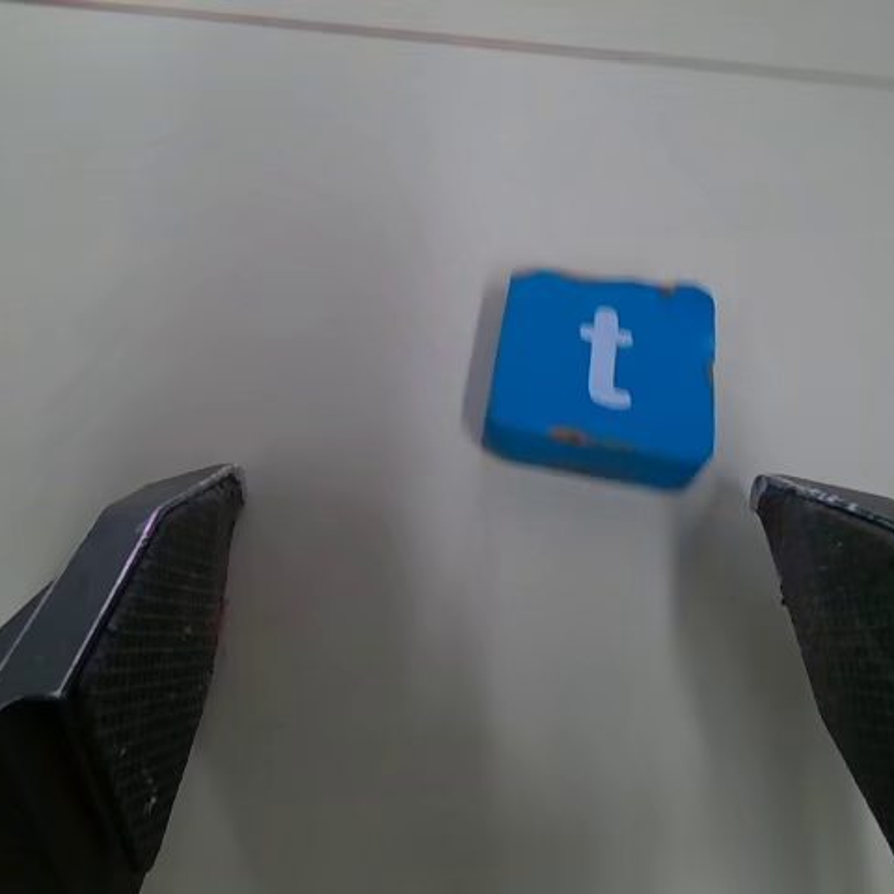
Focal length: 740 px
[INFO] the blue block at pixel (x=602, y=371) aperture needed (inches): 1.2
